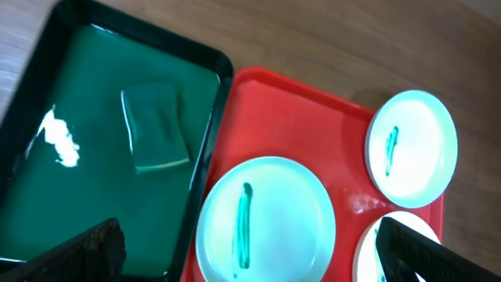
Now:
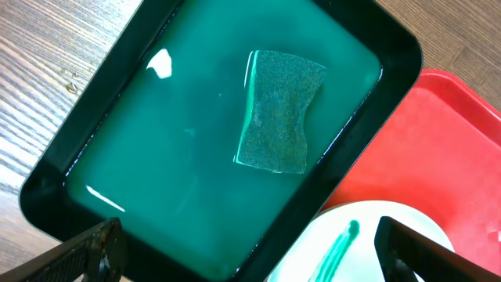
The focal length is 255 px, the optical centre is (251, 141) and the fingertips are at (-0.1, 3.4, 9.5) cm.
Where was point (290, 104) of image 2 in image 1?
[159, 114]
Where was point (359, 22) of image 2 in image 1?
[187, 52]
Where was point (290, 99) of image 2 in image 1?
[158, 112]
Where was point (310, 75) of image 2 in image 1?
[165, 92]
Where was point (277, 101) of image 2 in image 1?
[149, 115]
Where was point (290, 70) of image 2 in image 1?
[150, 93]
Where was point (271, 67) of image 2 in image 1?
[136, 96]
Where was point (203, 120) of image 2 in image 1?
[100, 150]
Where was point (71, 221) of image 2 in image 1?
out of view
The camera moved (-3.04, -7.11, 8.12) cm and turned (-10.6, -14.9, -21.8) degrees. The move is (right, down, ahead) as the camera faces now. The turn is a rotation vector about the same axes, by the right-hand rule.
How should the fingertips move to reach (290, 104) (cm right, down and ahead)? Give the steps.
In image 1: (159, 114)
Lens distortion: small
Corrected for the turn = (159, 114) rotated by (10.6, 14.9, 21.8) degrees = (250, 48)
Parallax in y = 48 - 104 = -56 px
Pixels from centre = 48 - 141 = -93 px
Depth = (focal length * move down - pixels from centre * move ahead) / parallax = (255 * (-7.11) - (-93) * 8.12) / (-56) = (-1813.05 - (-755.16)) / (-56) = -1057.89 / (-56) = 18.9 cm
Right of the camera = (x - centre x) * depth / focal length = (290 - 251) * 18.9 / 255 = 2.9 cm
Down from the camera = (y - centre y) * depth / focal length = (104 - 141) * 18.9 / 255 = -2.7 cm
Offset = (right, down, depth) - fingertips = (2.9, -2.7, 18.9) - (-0.1, 3.4, 9.5) = (3.0, -6.1, 9.4) cm
Would closing now pinch that exact spot? no
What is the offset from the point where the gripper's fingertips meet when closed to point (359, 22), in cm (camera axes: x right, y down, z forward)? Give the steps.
In image 1: (187, 52)
Lens distortion: small
Corrected for the turn = (187, 52) rotated by (10.6, 14.9, 21.8) degrees = (300, -9)
Parallax in x = 300 - 359 = -59 px
Pixels from centre = 300 - 251 = 49 px
Depth = (focal length * move right - pixels from centre * move ahead) / parallax = (255 * (-3.04) - 49 * 8.12) / (-59) = (-775.2 - 397.88) / (-59) = -1173.08 / (-59) = 19.9 cm
Right of the camera: about 8.5 cm
Down from the camera: about -9.4 cm
Offset = (right, down, depth) - fingertips = (8.5, -9.4, 19.9) - (-0.1, 3.4, 9.5) = (8.6, -12.8, 10.4) cm
Would closing now pinch that exact spot? no
